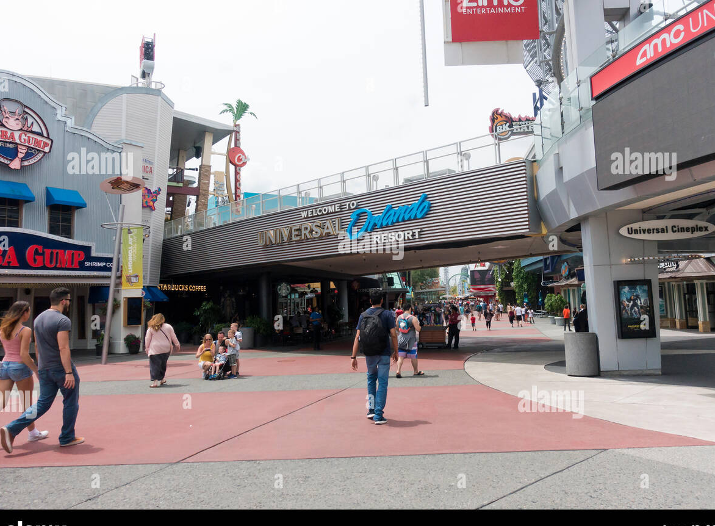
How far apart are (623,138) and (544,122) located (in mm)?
4053

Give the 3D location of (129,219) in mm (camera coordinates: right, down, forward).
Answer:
(-10650, -2021, 22622)

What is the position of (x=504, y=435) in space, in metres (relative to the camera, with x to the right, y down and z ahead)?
(1.85, 2.18, 5.92)

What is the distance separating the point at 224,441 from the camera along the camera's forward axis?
239 inches

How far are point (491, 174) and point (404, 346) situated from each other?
5.82m

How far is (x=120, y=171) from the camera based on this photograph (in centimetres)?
2309

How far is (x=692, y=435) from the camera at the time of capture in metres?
5.63

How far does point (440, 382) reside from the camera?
10.5 m

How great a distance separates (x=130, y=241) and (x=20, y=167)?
477 cm

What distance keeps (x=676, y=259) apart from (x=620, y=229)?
2.35 metres

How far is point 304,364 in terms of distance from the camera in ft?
49.8

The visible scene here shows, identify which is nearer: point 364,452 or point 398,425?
point 364,452

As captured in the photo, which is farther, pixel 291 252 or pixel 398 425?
pixel 291 252

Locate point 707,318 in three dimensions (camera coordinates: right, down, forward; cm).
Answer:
(1678, 265, 2233)

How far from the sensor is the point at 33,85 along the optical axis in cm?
1995

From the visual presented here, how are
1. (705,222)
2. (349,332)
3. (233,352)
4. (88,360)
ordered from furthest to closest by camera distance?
(349,332), (88,360), (233,352), (705,222)

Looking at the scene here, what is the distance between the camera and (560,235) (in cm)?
1464

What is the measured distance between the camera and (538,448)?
5.36 metres

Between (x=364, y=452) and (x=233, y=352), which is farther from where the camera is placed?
(x=233, y=352)

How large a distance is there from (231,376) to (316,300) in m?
21.2

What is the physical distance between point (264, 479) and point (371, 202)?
41.9ft

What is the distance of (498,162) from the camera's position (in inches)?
550

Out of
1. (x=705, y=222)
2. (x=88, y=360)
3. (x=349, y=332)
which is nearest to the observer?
(x=705, y=222)
